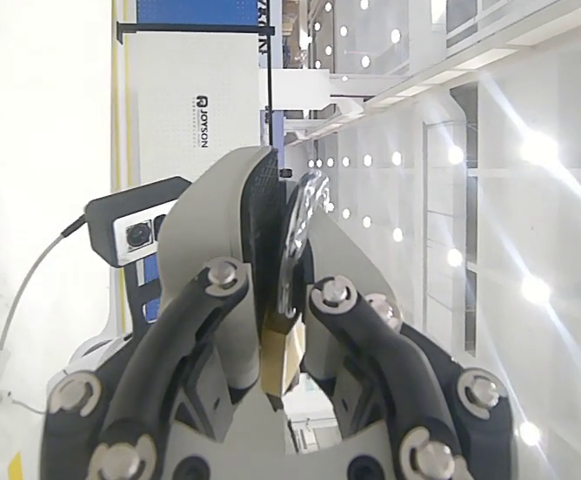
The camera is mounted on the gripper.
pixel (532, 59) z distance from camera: 6.1 meters
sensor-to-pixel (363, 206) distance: 8.2 meters
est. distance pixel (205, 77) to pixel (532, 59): 5.6 meters
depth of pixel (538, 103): 6.2 meters
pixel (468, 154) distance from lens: 6.8 meters
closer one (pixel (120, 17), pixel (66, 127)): pixel (66, 127)
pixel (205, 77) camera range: 3.1 meters
